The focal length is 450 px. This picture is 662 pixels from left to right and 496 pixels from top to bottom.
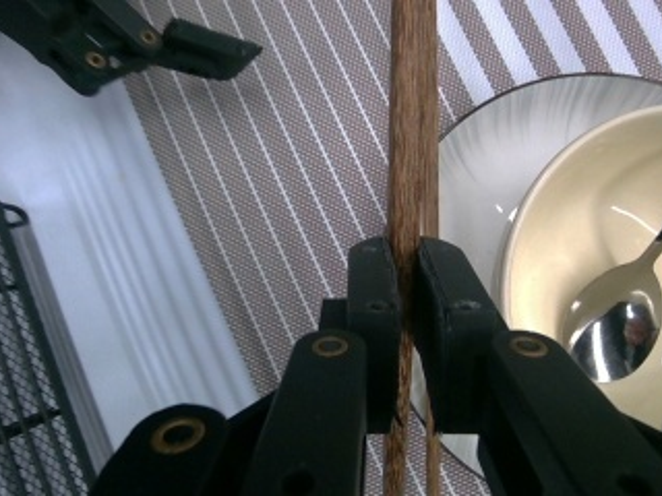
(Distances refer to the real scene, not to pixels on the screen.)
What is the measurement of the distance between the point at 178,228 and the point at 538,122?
175mm

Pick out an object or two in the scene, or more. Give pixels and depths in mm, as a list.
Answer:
- metal spoon [623,313]: 159 mm
- white plate [507,125]: 190 mm

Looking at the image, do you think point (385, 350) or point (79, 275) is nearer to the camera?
point (385, 350)

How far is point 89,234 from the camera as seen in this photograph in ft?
0.749

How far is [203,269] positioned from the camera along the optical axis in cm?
22.1

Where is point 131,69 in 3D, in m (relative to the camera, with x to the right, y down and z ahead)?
(-0.075, -0.068, 0.175)

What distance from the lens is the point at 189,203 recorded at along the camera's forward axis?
224 millimetres

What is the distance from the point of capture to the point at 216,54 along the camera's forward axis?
0.186 meters

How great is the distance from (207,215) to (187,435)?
17.4 cm

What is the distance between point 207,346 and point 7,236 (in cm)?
9.7

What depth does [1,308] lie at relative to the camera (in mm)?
219

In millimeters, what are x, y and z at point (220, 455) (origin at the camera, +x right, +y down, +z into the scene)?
(-13, 25, 54)

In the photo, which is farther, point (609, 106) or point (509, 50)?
point (509, 50)

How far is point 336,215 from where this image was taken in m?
0.216

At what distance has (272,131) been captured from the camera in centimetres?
22.2

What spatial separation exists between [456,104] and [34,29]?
0.555 ft

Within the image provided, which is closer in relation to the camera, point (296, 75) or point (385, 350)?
point (385, 350)

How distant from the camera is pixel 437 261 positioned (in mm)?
91
